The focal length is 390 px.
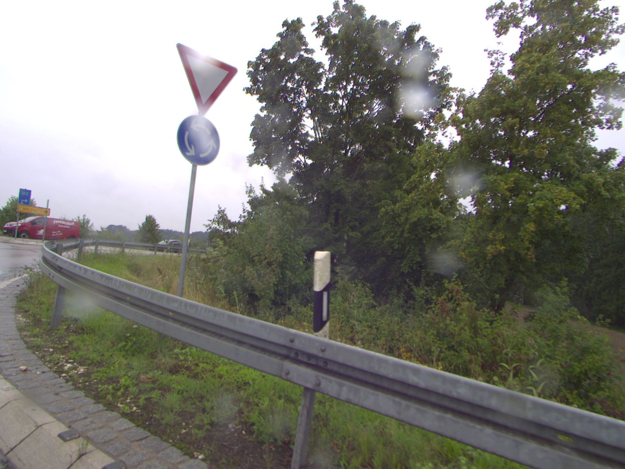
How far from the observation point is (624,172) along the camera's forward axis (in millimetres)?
7251

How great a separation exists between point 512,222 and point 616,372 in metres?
3.78

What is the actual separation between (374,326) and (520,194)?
3810 millimetres

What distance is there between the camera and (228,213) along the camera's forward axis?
547 inches

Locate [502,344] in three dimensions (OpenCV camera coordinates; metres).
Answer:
(2.78, 1.55, 5.84)

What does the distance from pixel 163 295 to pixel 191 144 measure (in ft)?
18.9

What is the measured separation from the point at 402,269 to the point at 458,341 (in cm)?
646

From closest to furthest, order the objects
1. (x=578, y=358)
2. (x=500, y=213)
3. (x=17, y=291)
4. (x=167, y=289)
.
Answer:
(x=578, y=358)
(x=17, y=291)
(x=500, y=213)
(x=167, y=289)

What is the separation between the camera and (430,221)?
13.0 metres

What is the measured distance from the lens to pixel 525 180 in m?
7.04

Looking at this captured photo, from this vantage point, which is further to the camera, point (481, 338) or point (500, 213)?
point (500, 213)

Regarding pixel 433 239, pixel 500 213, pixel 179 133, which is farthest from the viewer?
pixel 433 239

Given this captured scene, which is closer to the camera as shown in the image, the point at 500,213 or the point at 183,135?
the point at 183,135

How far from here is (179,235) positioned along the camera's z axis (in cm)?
5716

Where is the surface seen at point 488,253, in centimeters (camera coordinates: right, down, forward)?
(327, 35, 748)

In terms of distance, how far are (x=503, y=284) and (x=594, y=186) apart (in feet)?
7.34

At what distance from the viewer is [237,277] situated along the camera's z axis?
8628mm

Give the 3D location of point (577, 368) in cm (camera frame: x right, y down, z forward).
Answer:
(374, 182, 566)

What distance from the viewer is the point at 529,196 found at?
7.02 m

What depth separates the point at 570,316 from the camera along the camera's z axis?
269 inches

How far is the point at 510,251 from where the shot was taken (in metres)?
7.69

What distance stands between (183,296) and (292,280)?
2.76m
